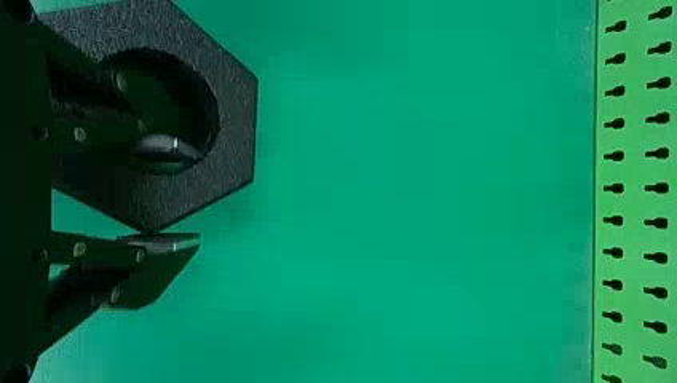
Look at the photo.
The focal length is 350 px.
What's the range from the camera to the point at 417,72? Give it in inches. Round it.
Approx. 20 in.
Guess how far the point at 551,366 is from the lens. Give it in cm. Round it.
Approx. 55 cm.
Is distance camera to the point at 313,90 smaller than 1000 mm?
Yes.
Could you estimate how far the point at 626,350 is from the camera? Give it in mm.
Approx. 521 mm.
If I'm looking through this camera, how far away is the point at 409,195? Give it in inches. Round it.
Approx. 20 in.
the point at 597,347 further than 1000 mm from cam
No.
